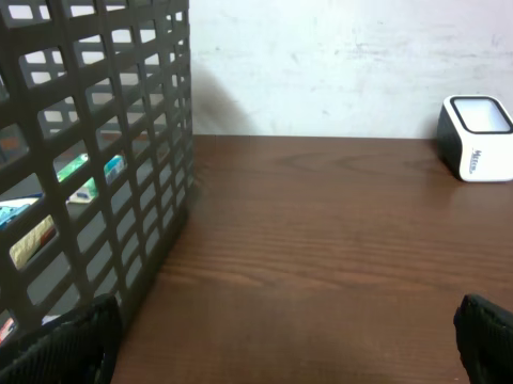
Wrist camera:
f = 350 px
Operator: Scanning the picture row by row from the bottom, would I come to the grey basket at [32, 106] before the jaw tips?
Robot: no
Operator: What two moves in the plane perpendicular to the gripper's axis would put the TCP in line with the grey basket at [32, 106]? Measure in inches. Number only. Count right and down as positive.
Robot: (-4.2, -1.6)
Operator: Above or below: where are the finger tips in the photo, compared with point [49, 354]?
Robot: above
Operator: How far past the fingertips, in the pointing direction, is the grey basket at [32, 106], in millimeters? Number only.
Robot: 75
